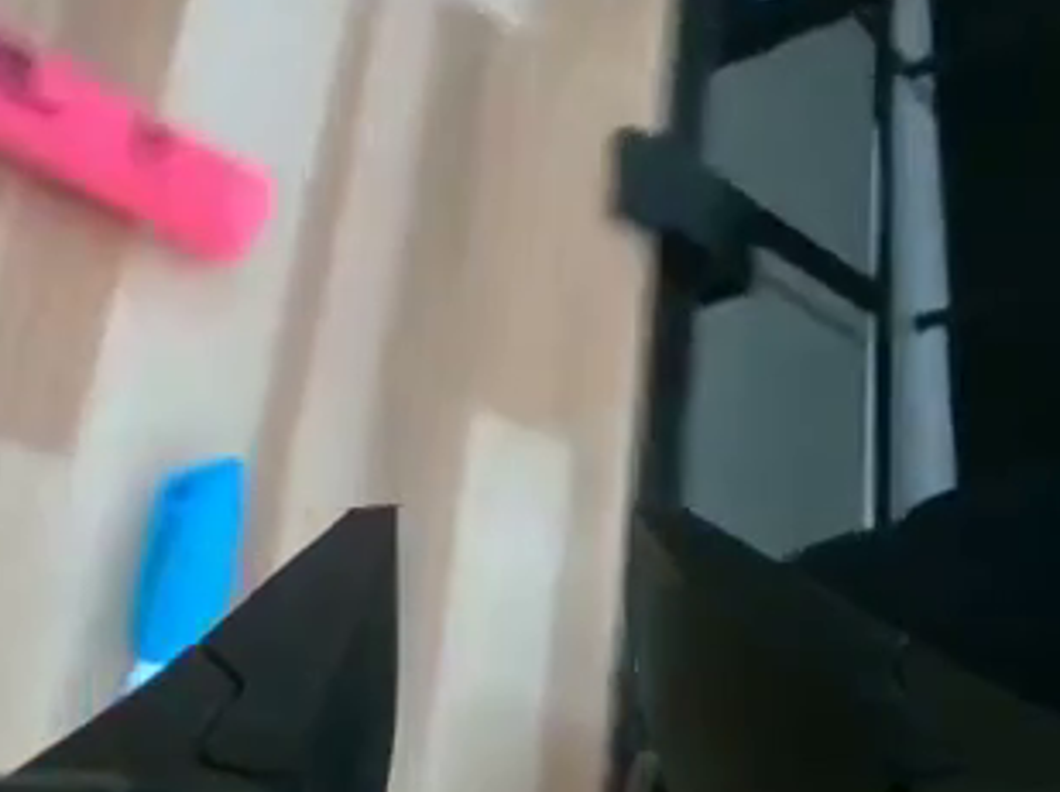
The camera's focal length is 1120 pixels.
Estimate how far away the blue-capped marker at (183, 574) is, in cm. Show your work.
Actual size ≈ 1.6 cm
Opposite edges: (143, 567), (234, 583)
Apparent size = sqrt((234 - 143)^2 + (583 - 567)^2) = 92 px
Depth = focal length * actual size / apparent size = 1120 * 1.6 / 92 = 19.5 cm
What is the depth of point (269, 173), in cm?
22.9
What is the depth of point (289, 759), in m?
0.060
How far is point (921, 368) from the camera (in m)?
2.027
